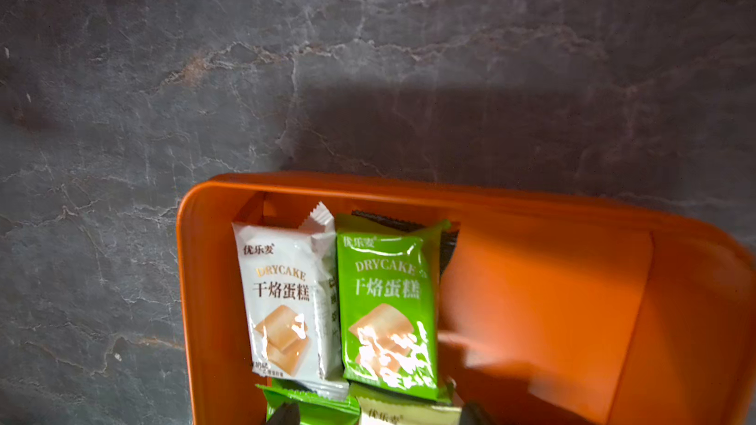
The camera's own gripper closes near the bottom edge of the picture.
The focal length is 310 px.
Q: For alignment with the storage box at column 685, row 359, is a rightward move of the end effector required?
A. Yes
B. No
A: A. Yes
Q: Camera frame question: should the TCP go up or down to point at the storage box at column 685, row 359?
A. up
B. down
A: A. up
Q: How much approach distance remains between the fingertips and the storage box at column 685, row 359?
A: 0.5 in
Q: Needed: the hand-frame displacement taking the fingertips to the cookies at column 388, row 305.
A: 0.2 in right, then 0.2 in up, then 2.0 in forward
